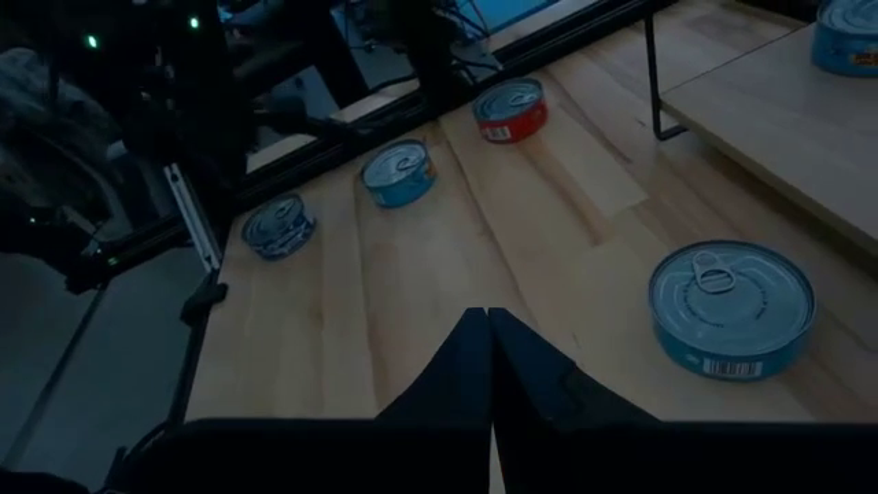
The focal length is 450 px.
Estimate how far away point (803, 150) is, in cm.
30.1
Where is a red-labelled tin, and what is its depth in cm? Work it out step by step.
Position in the image: (511, 110)
Opposite edges: (478, 122), (543, 100)
Span in the image = sqrt((543 - 478)**2 + (122 - 100)**2) = 69 px
Actual span ~ 7.8 cm
Distance from the camera = focal length * actual span / span in the image = 450 * 7.8 / 69 = 50.9 cm
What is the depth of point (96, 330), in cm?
241.7
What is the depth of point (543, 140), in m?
0.500
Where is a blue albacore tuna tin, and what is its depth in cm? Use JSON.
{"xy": [733, 306], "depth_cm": 26.3}
